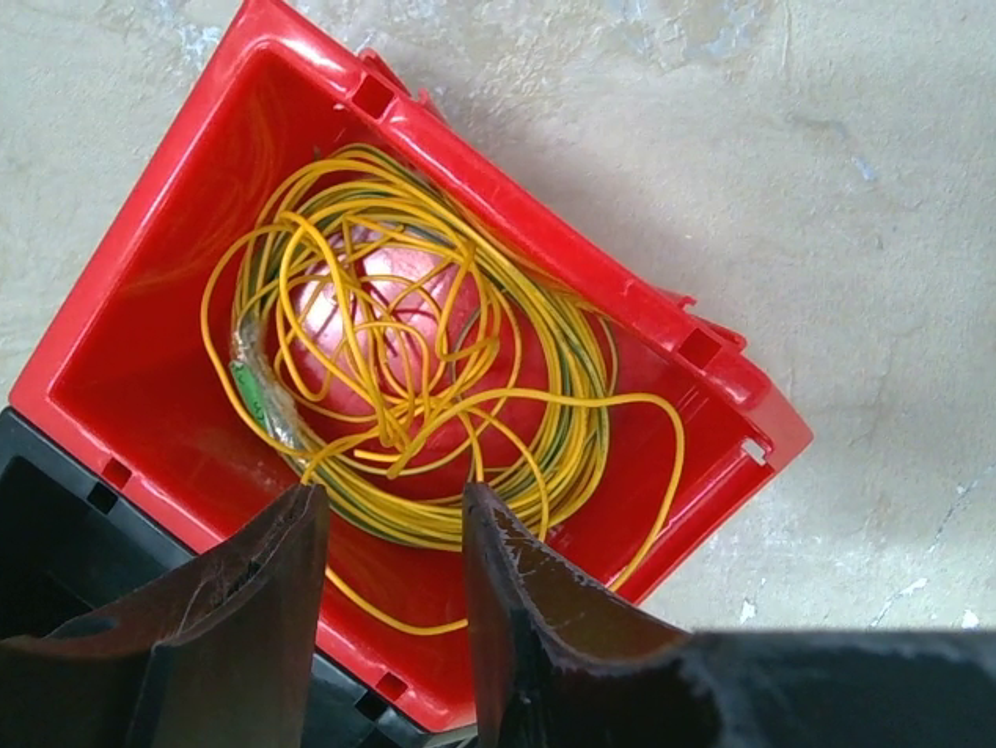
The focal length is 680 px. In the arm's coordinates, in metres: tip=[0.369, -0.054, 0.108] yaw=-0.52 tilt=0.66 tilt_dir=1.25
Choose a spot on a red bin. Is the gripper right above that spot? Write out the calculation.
Red bin: pixel (145, 330)
Going straight down, the gripper lands at: (438, 418)
Error right in the picture ~ -0.076 m
Error up in the picture ~ 0.032 m
Picture right, in the arm's axes = (cos(yaw), sin(yaw)) = (cos(-0.52), sin(-0.52)) = (0.868, -0.497)
Picture up, in the arm's axes = (-sin(yaw), cos(yaw)) = (0.497, 0.868)
Move = error right * picture right + error up * picture up = -0.076 * (0.868, -0.497) + 0.032 * (0.497, 0.868) = (-0.050, 0.066) m
Target = tip + move = (0.369, -0.054) + (-0.050, 0.066) = (0.319, 0.012) m
Length of the move = sqrt((-0.050)**2 + 0.066**2) = 0.083 m
Lined up (within 0.02 m)? 0.083 >= 0.02, so no
